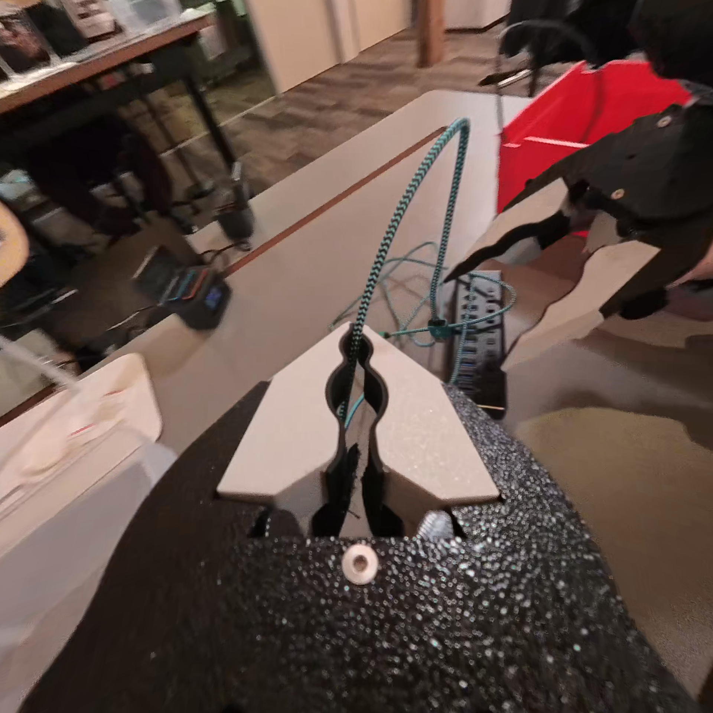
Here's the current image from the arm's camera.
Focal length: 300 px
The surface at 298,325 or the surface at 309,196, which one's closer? surface at 298,325
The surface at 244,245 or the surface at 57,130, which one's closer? surface at 244,245
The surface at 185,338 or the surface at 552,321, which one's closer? surface at 552,321
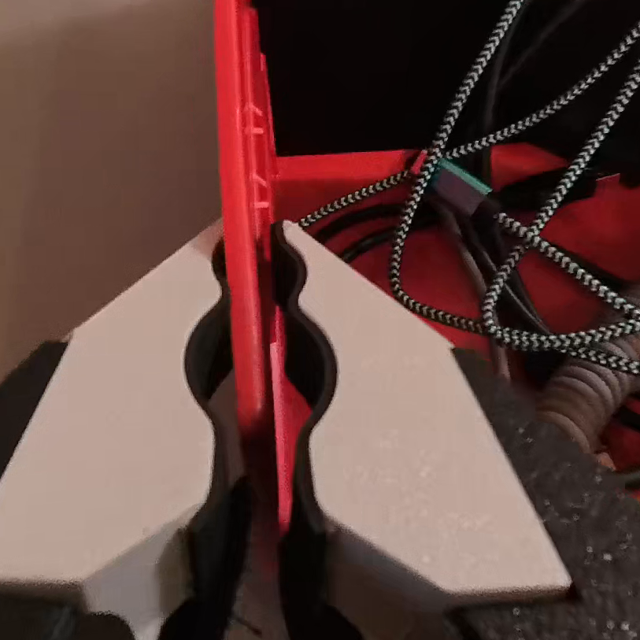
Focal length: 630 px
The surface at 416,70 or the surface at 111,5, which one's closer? surface at 416,70
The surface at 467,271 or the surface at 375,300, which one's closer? surface at 375,300
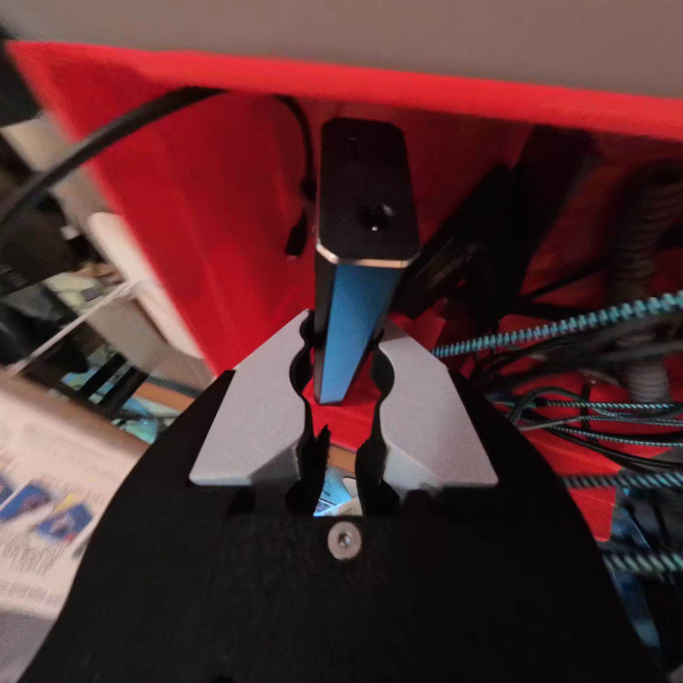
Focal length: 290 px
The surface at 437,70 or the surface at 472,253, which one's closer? surface at 437,70
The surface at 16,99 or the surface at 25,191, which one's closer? surface at 25,191
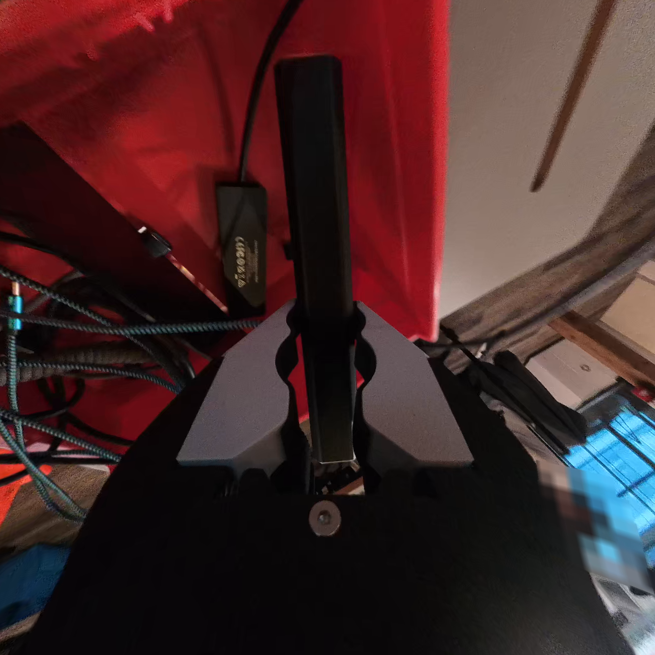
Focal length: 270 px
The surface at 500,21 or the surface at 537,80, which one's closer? surface at 500,21
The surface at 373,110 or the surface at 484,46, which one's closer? surface at 373,110
